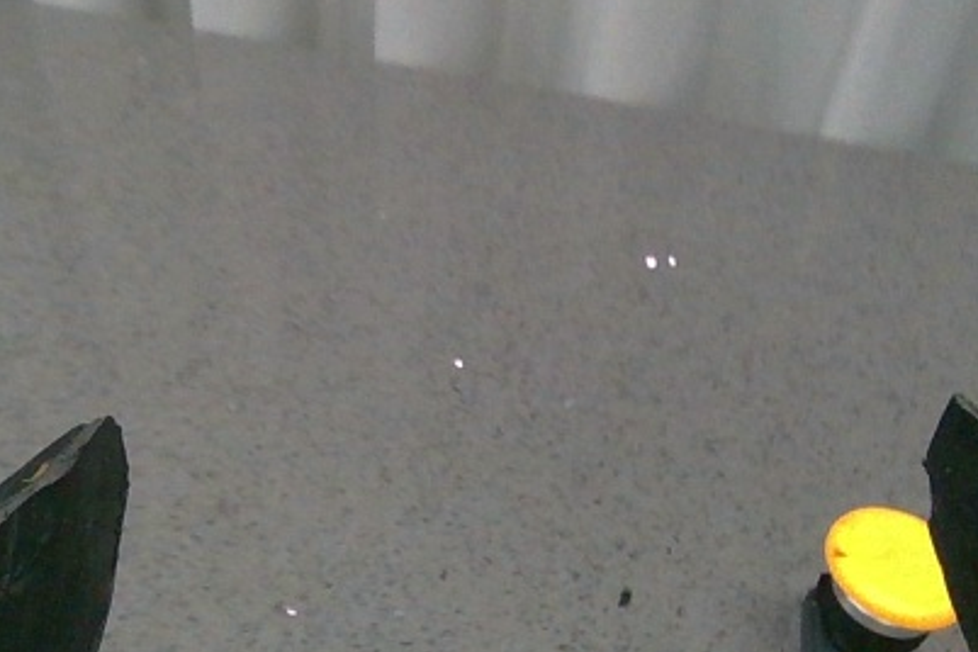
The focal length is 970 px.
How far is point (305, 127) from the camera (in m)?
0.637
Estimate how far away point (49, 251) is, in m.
0.509
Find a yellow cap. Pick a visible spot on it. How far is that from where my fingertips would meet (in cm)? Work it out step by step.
Where the fingertips would meet: pixel (508, 443), depth ~ 10.2 cm
Yellow cap: pixel (879, 553), depth ~ 26.9 cm
Forward = object depth - fingertip depth = 26.9 - 10.2 = 16.7 cm
Right of the fingertips ~ 11.8 cm
Down from the fingertips ~ 6.6 cm
Straight-line distance = sqrt(forward**2 + right**2 + down**2) = sqrt(16.7**2 + 11.8**2 + 6.6**2) = 21.5 cm
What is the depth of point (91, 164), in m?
0.586
